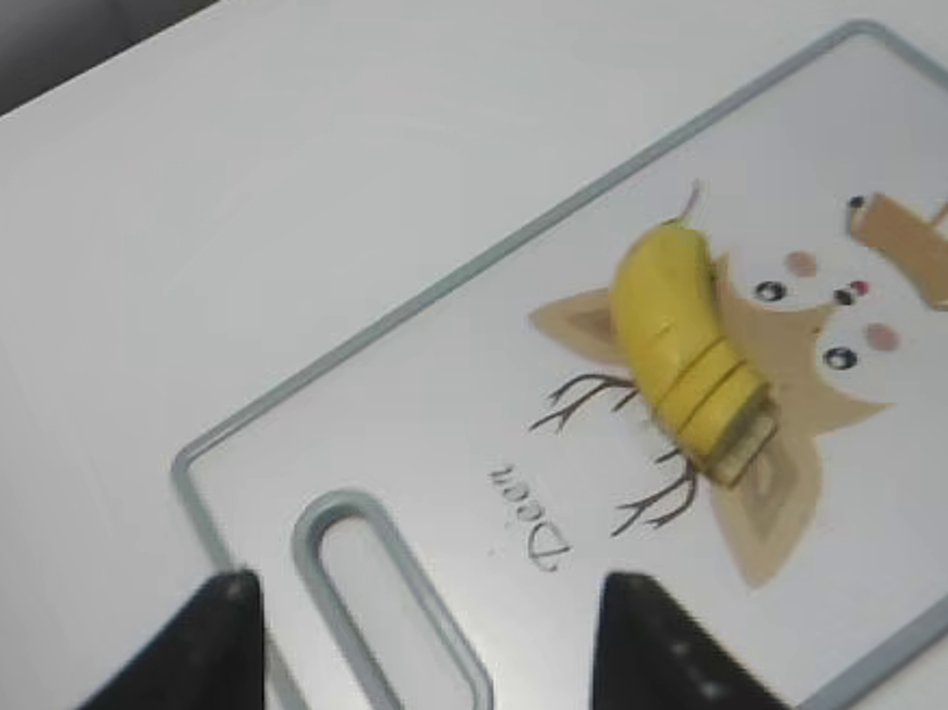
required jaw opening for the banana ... 1.4 inches
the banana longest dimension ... 3.8 inches
